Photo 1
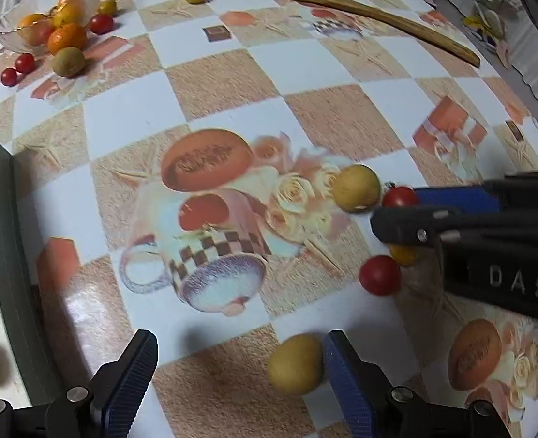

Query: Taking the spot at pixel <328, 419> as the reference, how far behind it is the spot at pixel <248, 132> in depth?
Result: 0.056 metres farther.
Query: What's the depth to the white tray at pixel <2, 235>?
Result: Somewhere near 0.115 metres.
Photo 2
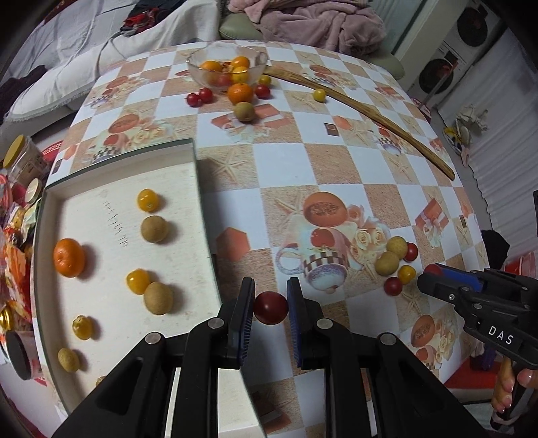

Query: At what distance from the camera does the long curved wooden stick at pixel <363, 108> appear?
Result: Around 0.296 metres.
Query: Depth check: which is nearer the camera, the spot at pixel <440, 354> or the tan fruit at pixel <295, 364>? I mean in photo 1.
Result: The tan fruit at pixel <295, 364> is closer.
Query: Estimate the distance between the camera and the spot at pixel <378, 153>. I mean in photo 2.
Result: The depth is 0.271 metres.
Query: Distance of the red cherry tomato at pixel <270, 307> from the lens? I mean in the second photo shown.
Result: 0.109 metres.
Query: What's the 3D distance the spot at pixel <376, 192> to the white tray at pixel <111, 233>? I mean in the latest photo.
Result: About 0.312 metres.
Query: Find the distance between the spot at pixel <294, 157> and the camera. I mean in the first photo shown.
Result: Approximately 0.175 metres.
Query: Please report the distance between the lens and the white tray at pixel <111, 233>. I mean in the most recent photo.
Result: About 0.164 metres from the camera.
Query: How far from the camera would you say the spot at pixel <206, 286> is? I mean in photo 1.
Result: 0.141 metres from the camera.
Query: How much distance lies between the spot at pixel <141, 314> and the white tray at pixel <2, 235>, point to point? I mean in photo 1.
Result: Around 0.093 metres.
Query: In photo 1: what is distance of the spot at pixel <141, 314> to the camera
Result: It's about 0.132 metres away.
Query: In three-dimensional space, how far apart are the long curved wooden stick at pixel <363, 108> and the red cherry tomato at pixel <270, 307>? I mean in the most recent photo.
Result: About 0.359 metres, straight-line.
